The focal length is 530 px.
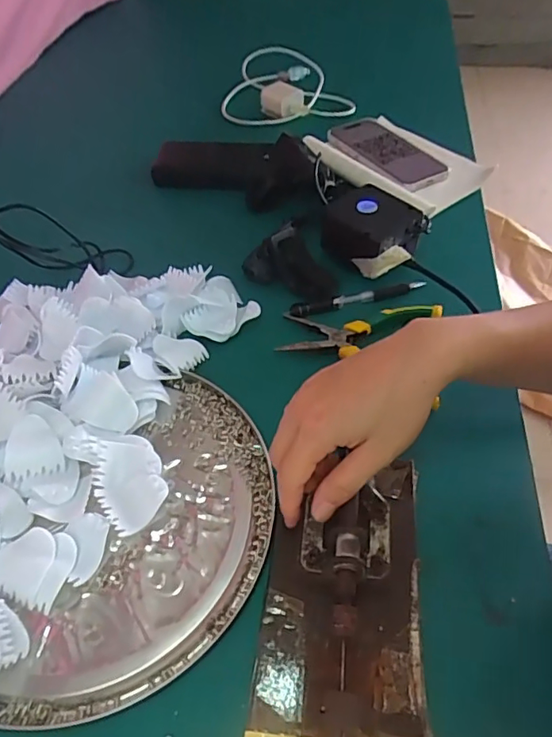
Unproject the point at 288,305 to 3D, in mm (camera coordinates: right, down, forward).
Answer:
(12, -61, 518)

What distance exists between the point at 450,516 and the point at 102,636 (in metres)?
0.247

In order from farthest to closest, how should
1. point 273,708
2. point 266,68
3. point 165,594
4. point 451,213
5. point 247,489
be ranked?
point 266,68, point 451,213, point 247,489, point 165,594, point 273,708

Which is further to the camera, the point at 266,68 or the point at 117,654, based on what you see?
the point at 266,68

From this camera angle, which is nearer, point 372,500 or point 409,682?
point 409,682

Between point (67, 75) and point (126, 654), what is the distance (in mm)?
1066

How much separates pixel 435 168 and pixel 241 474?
18.48 inches

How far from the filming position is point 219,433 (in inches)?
16.49

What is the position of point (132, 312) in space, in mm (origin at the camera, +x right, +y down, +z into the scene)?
(-127, -49, 474)

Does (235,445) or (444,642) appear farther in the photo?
(235,445)

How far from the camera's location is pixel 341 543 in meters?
0.310

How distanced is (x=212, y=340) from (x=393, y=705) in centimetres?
31.3

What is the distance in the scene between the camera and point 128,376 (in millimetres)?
429

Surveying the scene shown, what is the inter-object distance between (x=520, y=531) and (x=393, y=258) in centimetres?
27.0

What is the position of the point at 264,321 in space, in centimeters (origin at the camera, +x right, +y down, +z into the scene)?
(-1.1, -4.3, 49.4)

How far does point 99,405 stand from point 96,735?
0.698 feet

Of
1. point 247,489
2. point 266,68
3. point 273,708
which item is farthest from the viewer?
point 266,68

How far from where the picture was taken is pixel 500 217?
1.522 m

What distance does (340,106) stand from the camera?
0.761 metres

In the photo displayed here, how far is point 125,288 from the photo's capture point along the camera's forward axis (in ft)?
1.675

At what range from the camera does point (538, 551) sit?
359 mm

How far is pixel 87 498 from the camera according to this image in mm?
378

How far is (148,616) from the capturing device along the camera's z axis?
1.091ft
